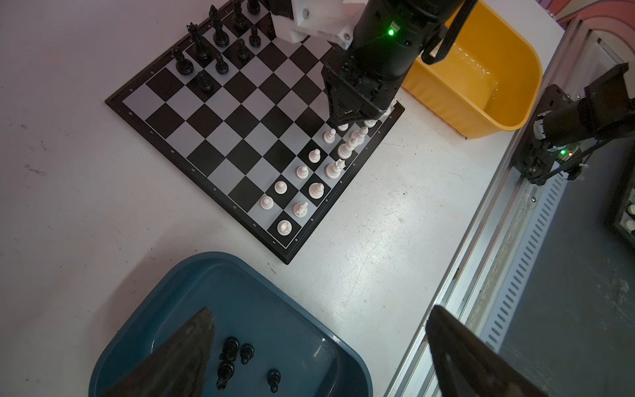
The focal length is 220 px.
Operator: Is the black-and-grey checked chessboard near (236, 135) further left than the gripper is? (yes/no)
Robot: yes
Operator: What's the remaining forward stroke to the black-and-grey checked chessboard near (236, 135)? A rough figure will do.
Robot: 0.23m or so.
